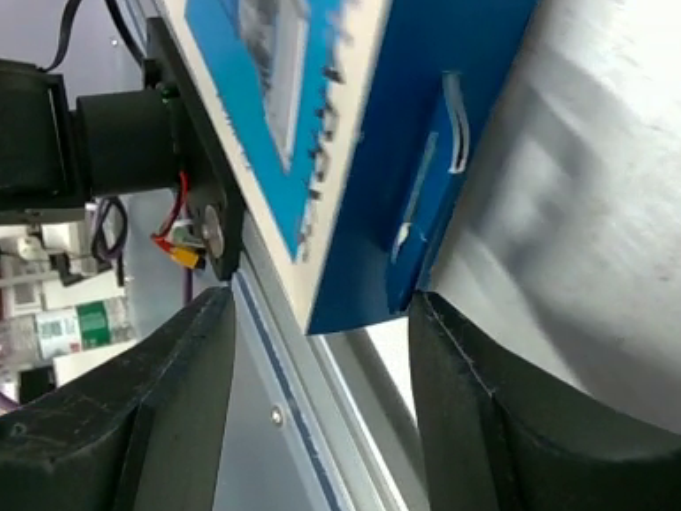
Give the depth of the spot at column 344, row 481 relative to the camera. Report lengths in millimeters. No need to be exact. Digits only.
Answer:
290
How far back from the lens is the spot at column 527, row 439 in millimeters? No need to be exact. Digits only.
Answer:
69
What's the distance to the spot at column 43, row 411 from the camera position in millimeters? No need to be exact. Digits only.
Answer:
83
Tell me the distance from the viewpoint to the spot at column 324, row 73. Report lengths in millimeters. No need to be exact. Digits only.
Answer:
147
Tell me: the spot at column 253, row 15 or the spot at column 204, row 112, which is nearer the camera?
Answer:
spot at column 253, row 15
